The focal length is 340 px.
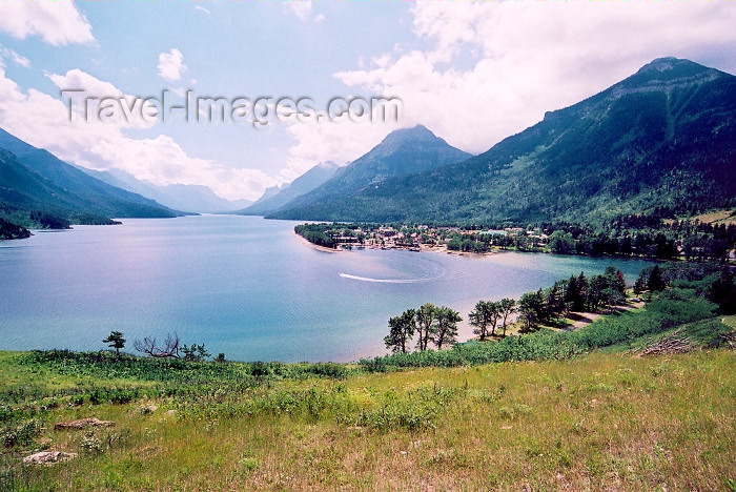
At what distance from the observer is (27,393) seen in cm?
2802

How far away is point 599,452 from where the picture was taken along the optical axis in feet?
31.4

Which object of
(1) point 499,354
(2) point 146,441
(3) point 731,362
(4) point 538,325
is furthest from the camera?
(4) point 538,325

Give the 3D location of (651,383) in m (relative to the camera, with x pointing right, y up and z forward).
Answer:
(12.12, -5.87, 14.61)

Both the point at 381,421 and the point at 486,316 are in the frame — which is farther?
the point at 486,316

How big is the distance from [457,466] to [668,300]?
91.1 meters

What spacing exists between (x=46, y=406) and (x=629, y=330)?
236ft

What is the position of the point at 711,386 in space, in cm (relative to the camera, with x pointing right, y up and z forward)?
(1313, -537, 1307)

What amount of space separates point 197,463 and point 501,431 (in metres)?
10.2

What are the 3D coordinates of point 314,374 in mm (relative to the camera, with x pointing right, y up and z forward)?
(-5483, -13301, 35281)

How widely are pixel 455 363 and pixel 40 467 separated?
3303 centimetres

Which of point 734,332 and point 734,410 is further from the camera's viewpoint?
point 734,332

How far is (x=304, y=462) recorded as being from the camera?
1085 centimetres

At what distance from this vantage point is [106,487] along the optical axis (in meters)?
9.84

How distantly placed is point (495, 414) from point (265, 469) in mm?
8665

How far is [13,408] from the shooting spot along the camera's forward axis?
21.4 m

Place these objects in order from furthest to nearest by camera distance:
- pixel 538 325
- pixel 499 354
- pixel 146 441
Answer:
pixel 538 325 → pixel 499 354 → pixel 146 441

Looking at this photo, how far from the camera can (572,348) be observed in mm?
38938

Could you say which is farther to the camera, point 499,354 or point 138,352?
point 138,352

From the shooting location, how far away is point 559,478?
862cm

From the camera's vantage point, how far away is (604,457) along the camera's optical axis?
30.2 ft

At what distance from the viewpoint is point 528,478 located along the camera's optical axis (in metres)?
8.67

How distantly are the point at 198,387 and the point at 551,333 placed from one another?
189 feet
